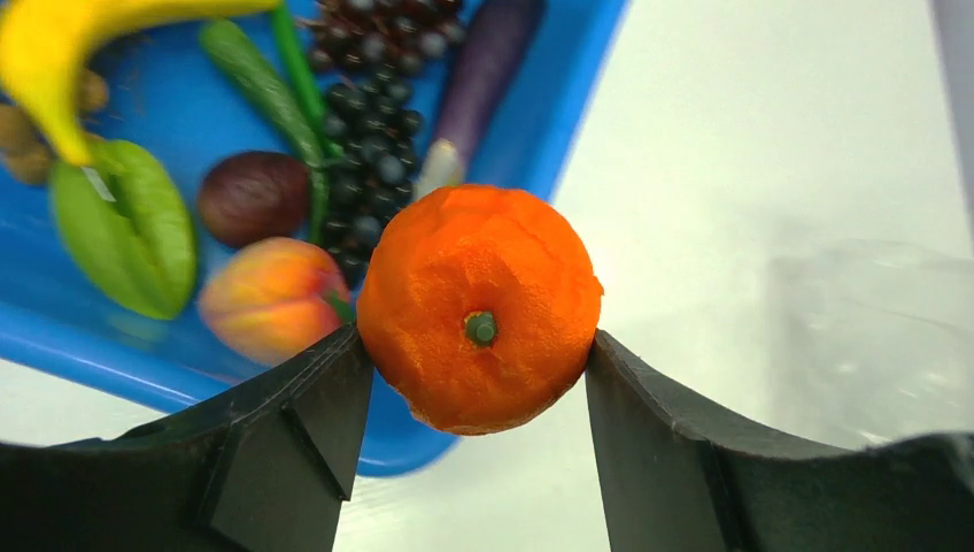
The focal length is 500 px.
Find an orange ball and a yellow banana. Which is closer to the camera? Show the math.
Orange ball: at (481, 296), depth: about 11.8 cm
Yellow banana: at (55, 31), depth: about 22.7 cm
Depths: 11.8 < 22.7
Closer to the camera: orange ball
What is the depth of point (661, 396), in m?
0.090
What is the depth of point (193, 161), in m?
0.304
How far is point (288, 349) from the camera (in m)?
0.260
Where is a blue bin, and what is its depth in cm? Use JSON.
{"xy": [156, 362], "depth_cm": 18.7}
